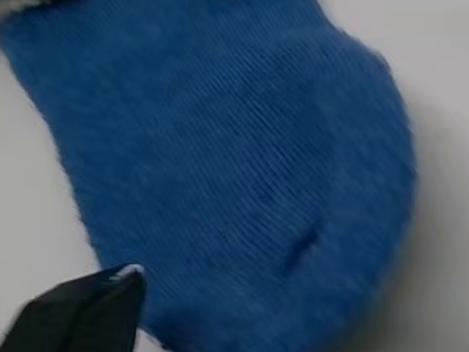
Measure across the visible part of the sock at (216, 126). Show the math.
Actual size ≈ 7.2 cm
Edge pixels: (83, 217), (350, 37)
Size in pixels = √((350 - 83)² + (217 - 37)²) = 322 px
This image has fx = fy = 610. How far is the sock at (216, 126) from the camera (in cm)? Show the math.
Depth = focal length · actual size / size in pixels = 610 · 7.2 / 322 = 13.6 cm
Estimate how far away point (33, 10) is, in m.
0.188
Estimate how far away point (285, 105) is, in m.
0.134
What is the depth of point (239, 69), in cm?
14.6
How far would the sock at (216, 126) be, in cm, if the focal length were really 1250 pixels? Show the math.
Depth = focal length · actual size / size in pixels = 1250 · 7.2 / 322 = 28.0 cm
